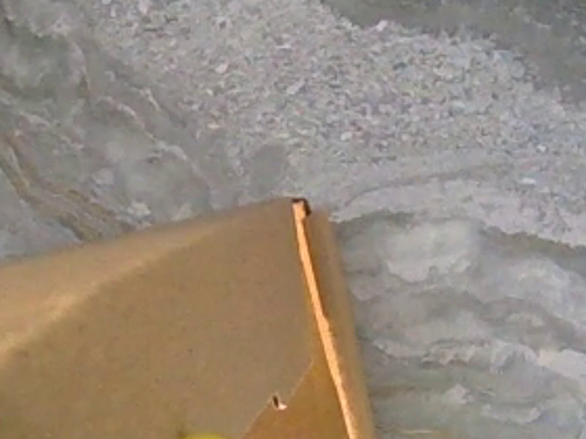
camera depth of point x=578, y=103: 0.226 meters
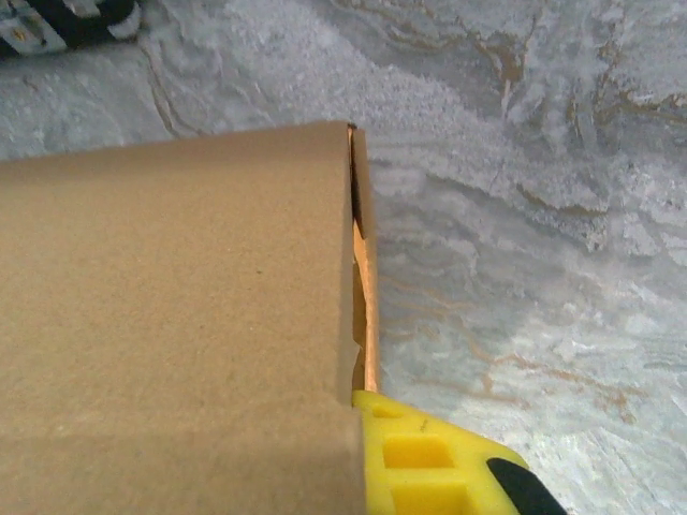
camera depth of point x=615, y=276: 0.178 meters
